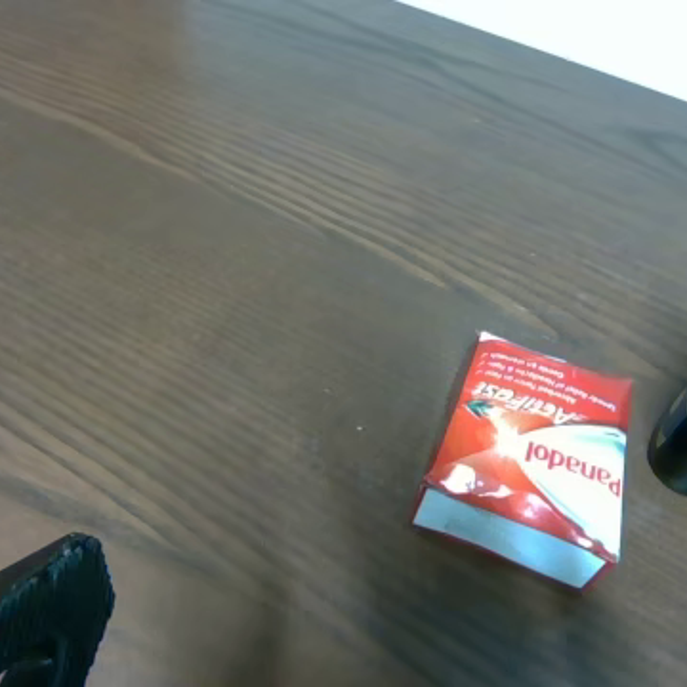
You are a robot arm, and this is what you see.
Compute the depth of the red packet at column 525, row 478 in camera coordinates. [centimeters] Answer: Along the camera's viewing axis, the red packet at column 525, row 478 is 22.1 cm out.
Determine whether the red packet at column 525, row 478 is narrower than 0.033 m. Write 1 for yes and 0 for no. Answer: 0
